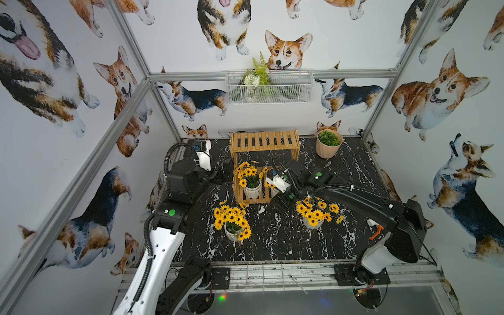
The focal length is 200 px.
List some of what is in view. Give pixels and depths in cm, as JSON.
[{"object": "aluminium cage frame", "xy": [52, 228], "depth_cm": 47.3}, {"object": "white wire mesh basket", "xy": [292, 86], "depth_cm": 86.0}, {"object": "green fern white flower", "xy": [259, 75], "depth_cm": 83.5}]
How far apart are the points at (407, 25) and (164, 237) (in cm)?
115.2
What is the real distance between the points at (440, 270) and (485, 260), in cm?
20.0
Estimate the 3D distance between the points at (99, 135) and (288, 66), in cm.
80.9
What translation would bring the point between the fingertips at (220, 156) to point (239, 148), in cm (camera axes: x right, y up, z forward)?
4.7, 3.4, 13.8
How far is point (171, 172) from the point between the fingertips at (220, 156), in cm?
22.6
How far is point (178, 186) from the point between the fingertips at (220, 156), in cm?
23.4
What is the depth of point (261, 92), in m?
0.884
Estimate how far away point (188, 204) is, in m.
0.501
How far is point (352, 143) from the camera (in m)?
1.222
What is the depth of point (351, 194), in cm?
50.6
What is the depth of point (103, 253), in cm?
66.4
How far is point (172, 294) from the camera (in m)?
0.513
